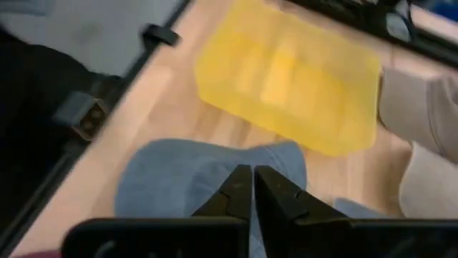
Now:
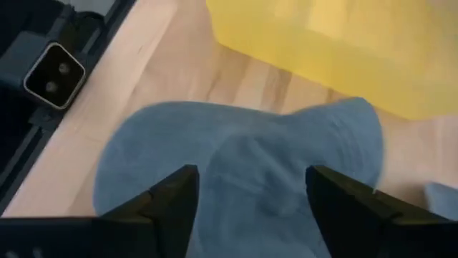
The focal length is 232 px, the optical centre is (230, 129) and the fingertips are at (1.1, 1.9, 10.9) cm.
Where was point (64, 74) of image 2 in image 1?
[95, 118]
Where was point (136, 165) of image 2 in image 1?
[145, 178]
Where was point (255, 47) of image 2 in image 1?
[227, 105]
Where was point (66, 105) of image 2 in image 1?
[92, 138]
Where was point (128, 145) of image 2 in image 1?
[140, 167]
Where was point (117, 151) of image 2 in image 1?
[133, 171]
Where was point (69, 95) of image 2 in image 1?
[95, 132]
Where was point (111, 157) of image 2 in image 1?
[129, 174]
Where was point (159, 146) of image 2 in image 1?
[161, 166]
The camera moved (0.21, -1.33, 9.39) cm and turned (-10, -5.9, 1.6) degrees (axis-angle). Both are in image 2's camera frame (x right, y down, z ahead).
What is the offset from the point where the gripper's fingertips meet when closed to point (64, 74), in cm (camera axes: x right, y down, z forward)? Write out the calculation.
Match in image 1: (95, 118)
Lens distortion: small
With the camera's turn undone = (95, 118) rotated by (10, 5.9, -1.6) degrees = (122, 82)
Shift in x = 122 − 64 = 58 px
Pixels from centre = 122 − 230 = -108 px
Depth = (focal length × move right − pixels from centre × move ahead) ÷ shift = (232 × 0.21 − (-108) × 9.39) ÷ 58 = (48.72 − (-1014.12)) ÷ 58 = 1062.84 ÷ 58 = 18.3 cm
Right of the camera = (x − centre x) × depth ÷ focal length = (64 − 230) × 18.3 ÷ 232 = -13.1 cm
Down from the camera = (y − centre y) × depth ÷ focal length = (74 − 129) × 18.3 ÷ 232 = -4.3 cm
From the fingertips = (right, down, depth) − fingertips = (-13.1, -4.3, 18.3) − (1.1, 1.9, 10.9) = (-14.2, -6.2, 7.4) cm
Would closing now pinch that exact spot? no
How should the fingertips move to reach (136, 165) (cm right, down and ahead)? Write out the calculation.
Match in image 1: (145, 178)
Lens distortion: small
With the camera's turn undone = (145, 178) rotated by (10, 5.9, -1.6) degrees = (174, 138)
Shift in x = 174 − 136 = 38 px
Pixels from centre = 174 − 230 = -56 px
Depth = (focal length × move right − pixels from centre × move ahead) ÷ shift = (232 × 0.21 − (-56) × 9.39) ÷ 38 = (48.72 − (-525.84)) ÷ 38 = 574.56 ÷ 38 = 15.1 cm
Right of the camera = (x − centre x) × depth ÷ focal length = (136 − 230) × 15.1 ÷ 232 = -6.1 cm
Down from the camera = (y − centre y) × depth ÷ focal length = (165 − 129) × 15.1 ÷ 232 = 2.3 cm
From the fingertips = (right, down, depth) − fingertips = (-6.1, 2.3, 15.1) − (1.1, 1.9, 10.9) = (-7.2, 0.4, 4.2) cm
Would closing now pinch that exact spot? no
